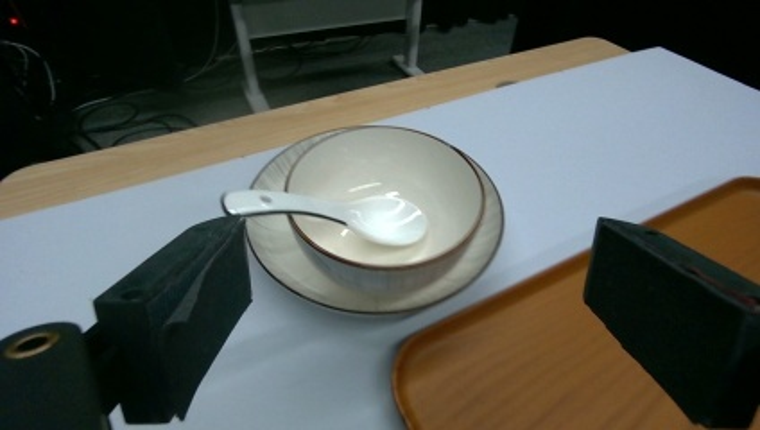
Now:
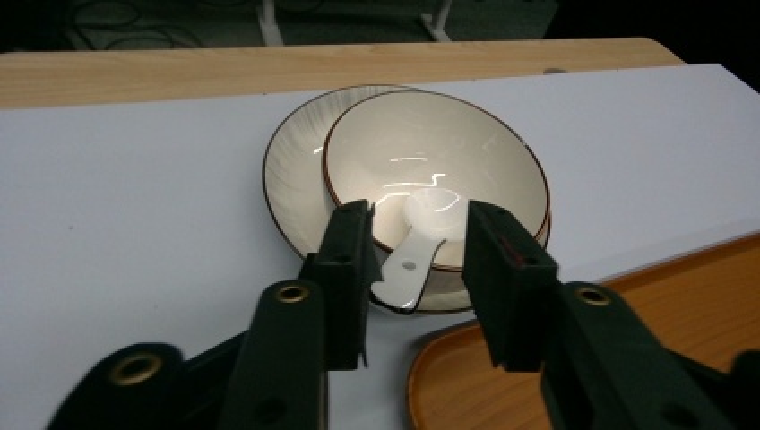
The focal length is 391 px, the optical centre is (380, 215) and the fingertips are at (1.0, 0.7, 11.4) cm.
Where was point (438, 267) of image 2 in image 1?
[391, 267]
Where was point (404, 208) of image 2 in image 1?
[354, 224]
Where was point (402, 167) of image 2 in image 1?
[360, 194]
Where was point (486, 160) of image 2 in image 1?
[430, 173]
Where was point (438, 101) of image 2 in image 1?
[380, 133]
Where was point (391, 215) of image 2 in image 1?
[352, 233]
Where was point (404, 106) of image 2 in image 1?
[351, 144]
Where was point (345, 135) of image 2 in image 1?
[304, 178]
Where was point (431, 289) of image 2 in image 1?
[398, 289]
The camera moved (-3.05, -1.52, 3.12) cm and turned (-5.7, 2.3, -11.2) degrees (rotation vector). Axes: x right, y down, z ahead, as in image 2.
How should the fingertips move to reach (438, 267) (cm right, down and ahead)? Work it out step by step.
Same point in image 1: (391, 267)
Lens distortion: small
With the camera's turn undone = (391, 267) rotated by (5.7, -2.3, 11.2) degrees = (369, 228)
Shift in x = 369 − 438 = -69 px
Pixels from centre = 369 − 380 = -11 px
Depth = (focal length × move right − pixels from centre × move ahead) ÷ shift = (391 × (-3.05) − (-11) × 3.12) ÷ (-69) = (-1192.55 − (-34.32)) ÷ (-69) = -1158.23 ÷ (-69) = 16.8 cm
Right of the camera = (x − centre x) × depth ÷ focal length = (438 − 380) × 16.8 ÷ 391 = 2.5 cm
Down from the camera = (y − centre y) × depth ÷ focal length = (267 − 215) × 16.8 ÷ 391 = 2.2 cm
Offset = (right, down, depth) − fingertips = (2.5, 2.2, 16.8) − (1.0, 0.7, 11.4) = (1.5, 1.5, 5.4) cm
Would closing now pinch that exact spot? no
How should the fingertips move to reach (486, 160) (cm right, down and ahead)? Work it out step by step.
Same point in image 1: (430, 173)
Lens distortion: small
With the camera's turn undone = (430, 173) rotated by (5.7, -2.3, 11.2) degrees = (426, 143)
Shift in x = 426 − 486 = -60 px
Pixels from centre = 426 − 380 = 46 px
Depth = (focal length × move right − pixels from centre × move ahead) ÷ shift = (391 × (-3.05) − 46 × 3.12) ÷ (-60) = (-1192.55 − 143.52) ÷ (-60) = -1336.07 ÷ (-60) = 22.3 cm
Right of the camera = (x − centre x) × depth ÷ focal length = (486 − 380) × 22.3 ÷ 391 = 6.0 cm
Down from the camera = (y − centre y) × depth ÷ focal length = (160 − 215) × 22.3 ÷ 391 = -3.1 cm
Offset = (right, down, depth) − fingertips = (6.0, -3.1, 22.3) − (1.0, 0.7, 11.4) = (5.0, -3.8, 10.9) cm
Would closing now pinch that exact spot? no
